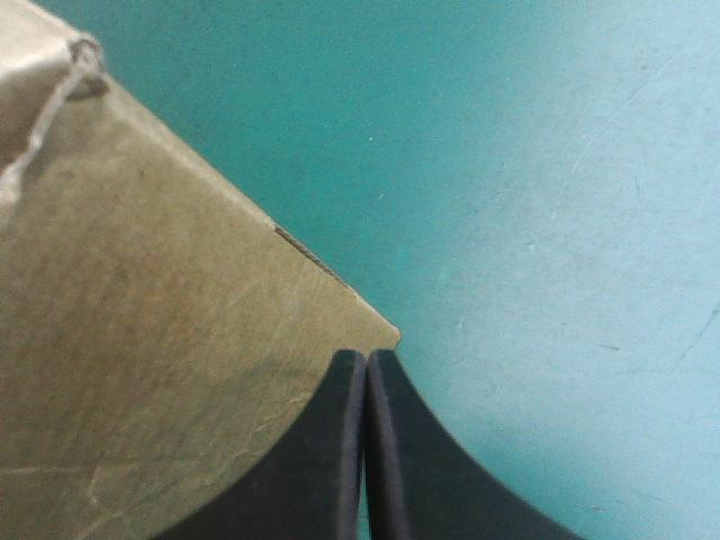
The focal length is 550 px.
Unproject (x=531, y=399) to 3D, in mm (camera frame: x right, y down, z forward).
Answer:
(64, 58, 208)

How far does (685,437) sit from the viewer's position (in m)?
0.190

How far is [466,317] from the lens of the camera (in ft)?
0.735

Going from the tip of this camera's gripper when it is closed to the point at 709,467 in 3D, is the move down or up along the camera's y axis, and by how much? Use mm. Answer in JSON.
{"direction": "down", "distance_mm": 42}

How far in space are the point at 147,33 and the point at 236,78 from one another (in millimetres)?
74

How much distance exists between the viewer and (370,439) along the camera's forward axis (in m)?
0.098

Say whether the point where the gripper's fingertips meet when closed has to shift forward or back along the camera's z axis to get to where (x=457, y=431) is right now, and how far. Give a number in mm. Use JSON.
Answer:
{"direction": "forward", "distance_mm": 89}

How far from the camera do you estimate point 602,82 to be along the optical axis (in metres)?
0.234

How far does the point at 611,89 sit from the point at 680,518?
16.2 cm

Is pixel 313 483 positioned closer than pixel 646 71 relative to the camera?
Yes

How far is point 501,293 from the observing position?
22.3 centimetres

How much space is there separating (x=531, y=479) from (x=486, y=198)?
11.0 cm

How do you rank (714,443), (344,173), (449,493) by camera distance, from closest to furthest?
(449,493) < (714,443) < (344,173)

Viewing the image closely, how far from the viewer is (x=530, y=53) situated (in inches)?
9.80

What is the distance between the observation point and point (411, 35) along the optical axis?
0.271 meters

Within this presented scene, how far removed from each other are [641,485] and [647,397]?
0.096 ft

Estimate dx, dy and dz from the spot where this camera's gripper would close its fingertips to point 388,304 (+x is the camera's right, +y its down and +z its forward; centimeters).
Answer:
(1.1, -0.7, 11.2)

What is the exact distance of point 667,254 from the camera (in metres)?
0.208

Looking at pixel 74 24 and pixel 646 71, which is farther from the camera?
pixel 74 24

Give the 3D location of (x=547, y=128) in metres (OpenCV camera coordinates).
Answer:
(0.080, -0.049, 0.236)

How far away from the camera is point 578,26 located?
245mm

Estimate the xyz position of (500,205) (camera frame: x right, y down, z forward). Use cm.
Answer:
(5.9, -1.6, 23.4)

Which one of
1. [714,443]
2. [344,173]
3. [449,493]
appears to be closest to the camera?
[449,493]

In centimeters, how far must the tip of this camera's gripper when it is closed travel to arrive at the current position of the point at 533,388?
11.0

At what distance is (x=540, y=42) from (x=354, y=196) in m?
0.107

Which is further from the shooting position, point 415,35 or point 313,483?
point 415,35

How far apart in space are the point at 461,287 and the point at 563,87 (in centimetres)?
9.7
